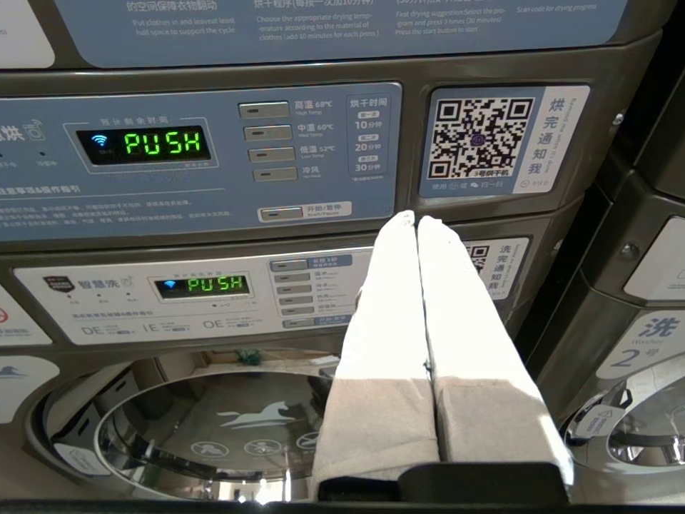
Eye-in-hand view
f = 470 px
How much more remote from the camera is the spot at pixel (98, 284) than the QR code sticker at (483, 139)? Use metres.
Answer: 0.078 m
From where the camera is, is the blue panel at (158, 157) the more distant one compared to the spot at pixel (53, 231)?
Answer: no
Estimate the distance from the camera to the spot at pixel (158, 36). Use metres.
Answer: 0.237 m
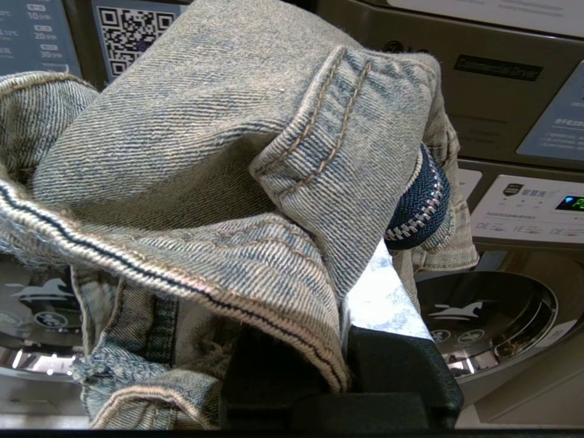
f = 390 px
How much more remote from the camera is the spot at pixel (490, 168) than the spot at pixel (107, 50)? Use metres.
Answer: 0.101 m
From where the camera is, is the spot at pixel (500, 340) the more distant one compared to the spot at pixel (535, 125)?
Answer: yes
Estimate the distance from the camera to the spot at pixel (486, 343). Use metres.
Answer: 0.835 m
